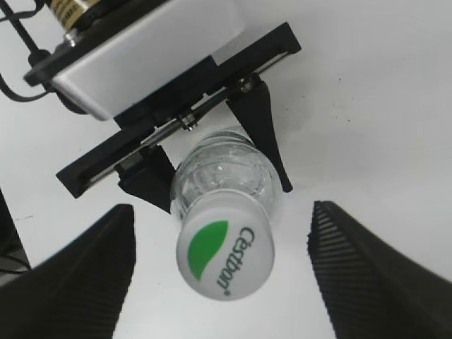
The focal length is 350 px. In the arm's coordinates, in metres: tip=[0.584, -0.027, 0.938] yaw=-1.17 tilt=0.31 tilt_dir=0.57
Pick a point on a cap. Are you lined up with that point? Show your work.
Cap: pixel (225, 254)
Going straight down, the gripper lands at: (224, 229)
Offset right in the picture ≈ 0.001 m
Offset up in the picture ≈ -0.004 m
Picture right, in the arm's axes = (cos(yaw), sin(yaw)) = (cos(-1.17), sin(-1.17)) = (0.390, -0.921)
Picture up, in the arm's axes = (-sin(yaw), cos(yaw)) = (0.921, 0.390)
Move = offset right · picture right + offset up · picture up = 0.001 · (0.390, -0.921) + (-0.004) · (0.921, 0.390) = (-0.003, -0.002) m
Target = tip + move = (0.584, -0.027) + (-0.003, -0.002) = (0.581, -0.029) m
Distance to move = √((-0.003)² + (-0.002)²) = 0.004 m
Lined up (within 0.02 m)? 0.004 < 0.02, so yes
